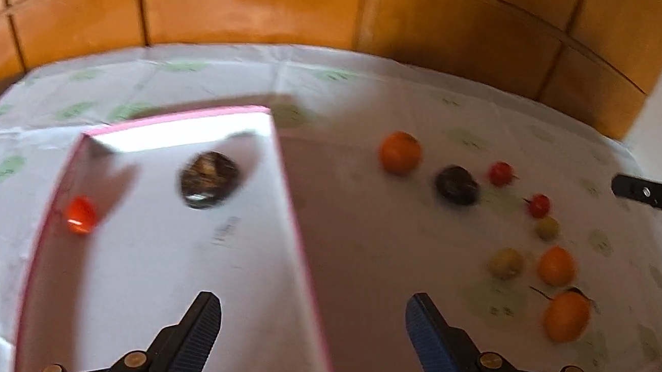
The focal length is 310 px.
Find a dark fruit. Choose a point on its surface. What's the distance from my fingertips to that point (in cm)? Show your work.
Where the fingertips would meet: at (312, 293), depth: about 13.1 cm
Dark fruit: at (209, 179), depth: about 21.1 cm
Forward = object depth - fingertip depth = 21.1 - 13.1 = 8.0 cm
Right of the fingertips: about -7.3 cm
Down from the fingertips: about -5.8 cm
Total distance = sqrt(forward^2 + right^2 + down^2) = sqrt(8.0^2 + (-7.3)^2 + (-5.8)^2) = 12.3 cm
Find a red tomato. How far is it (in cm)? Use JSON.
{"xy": [80, 215], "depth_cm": 18.5}
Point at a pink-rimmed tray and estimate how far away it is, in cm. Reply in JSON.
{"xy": [264, 298], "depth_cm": 18.6}
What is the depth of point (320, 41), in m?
0.459
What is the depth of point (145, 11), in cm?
39.9
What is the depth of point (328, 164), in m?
0.273
